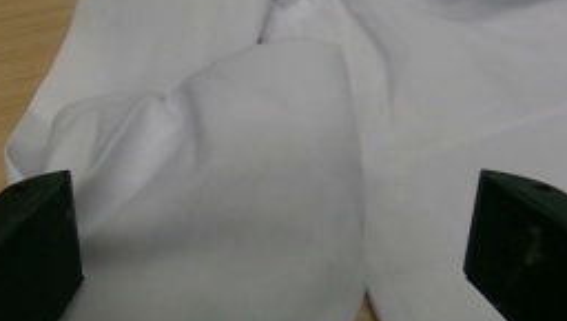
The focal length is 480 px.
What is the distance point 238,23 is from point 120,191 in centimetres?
10.6

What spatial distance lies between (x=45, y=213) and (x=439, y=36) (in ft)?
0.53

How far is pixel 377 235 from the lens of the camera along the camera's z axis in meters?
0.16

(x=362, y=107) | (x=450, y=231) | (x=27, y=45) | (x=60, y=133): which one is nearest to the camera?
(x=60, y=133)

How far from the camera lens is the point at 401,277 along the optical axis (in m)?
0.15

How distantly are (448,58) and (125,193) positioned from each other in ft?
0.45

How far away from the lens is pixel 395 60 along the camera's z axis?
0.19 meters

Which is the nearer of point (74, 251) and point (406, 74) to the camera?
point (74, 251)

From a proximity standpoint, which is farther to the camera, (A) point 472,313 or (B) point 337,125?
(A) point 472,313

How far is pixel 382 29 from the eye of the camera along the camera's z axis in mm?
194

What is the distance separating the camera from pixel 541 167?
0.17m

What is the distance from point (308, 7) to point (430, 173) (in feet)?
0.28

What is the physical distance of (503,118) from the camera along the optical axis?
6.89 inches

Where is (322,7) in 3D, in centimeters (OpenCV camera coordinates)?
(1.5, -6.2, 20.1)

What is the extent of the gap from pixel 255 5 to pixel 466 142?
0.299 ft

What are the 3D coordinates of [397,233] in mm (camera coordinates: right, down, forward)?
(35, 23, 156)

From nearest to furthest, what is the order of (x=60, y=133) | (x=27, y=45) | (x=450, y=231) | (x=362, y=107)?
(x=60, y=133) < (x=450, y=231) < (x=362, y=107) < (x=27, y=45)

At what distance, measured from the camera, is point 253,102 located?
112 millimetres

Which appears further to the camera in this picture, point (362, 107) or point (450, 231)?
point (362, 107)

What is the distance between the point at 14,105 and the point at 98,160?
4.24 inches

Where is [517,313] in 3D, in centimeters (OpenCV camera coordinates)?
(4.0, 2.6, 8.7)

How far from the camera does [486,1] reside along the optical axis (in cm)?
20.0

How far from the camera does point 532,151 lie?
0.17 meters
